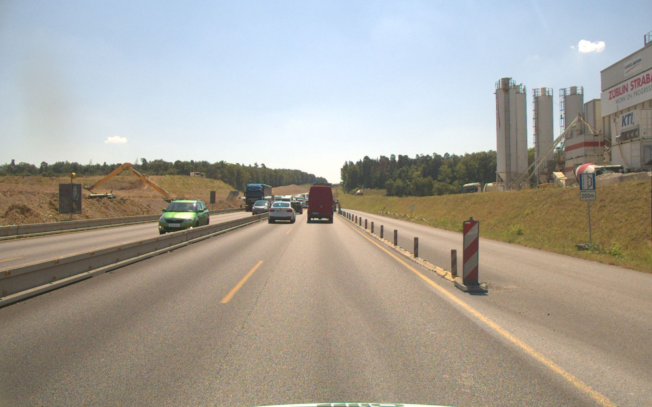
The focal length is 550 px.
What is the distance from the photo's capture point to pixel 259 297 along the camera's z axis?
8861 mm

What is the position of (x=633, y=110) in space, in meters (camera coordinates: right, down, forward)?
(30.40, -8.61, 55.11)

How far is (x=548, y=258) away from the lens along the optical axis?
15814 mm

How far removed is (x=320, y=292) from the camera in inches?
370

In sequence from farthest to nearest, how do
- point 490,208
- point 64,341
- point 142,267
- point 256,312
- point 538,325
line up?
point 490,208, point 142,267, point 256,312, point 538,325, point 64,341

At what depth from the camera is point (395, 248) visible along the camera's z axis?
18.6 metres

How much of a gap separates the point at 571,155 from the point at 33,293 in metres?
73.0

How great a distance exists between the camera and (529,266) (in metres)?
13.9

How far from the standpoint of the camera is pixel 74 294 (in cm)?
887

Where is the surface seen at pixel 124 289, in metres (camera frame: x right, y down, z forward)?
(-3.58, 1.47, 9.47)

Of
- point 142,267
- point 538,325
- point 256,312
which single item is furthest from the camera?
point 142,267

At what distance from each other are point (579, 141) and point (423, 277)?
214 feet

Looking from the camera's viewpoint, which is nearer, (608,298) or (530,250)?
(608,298)

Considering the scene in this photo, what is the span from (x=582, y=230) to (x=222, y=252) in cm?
1641

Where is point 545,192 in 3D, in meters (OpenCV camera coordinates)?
(13.64, -0.48, 34.98)

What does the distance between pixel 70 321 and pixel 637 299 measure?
28.4ft

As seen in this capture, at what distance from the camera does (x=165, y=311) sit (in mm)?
7646

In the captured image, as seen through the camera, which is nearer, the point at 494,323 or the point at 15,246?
the point at 494,323

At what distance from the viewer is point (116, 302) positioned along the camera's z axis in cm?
830

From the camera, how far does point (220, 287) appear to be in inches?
387

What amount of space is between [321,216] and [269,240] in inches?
727

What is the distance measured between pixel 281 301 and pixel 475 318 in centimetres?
301

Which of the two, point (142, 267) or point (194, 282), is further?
point (142, 267)
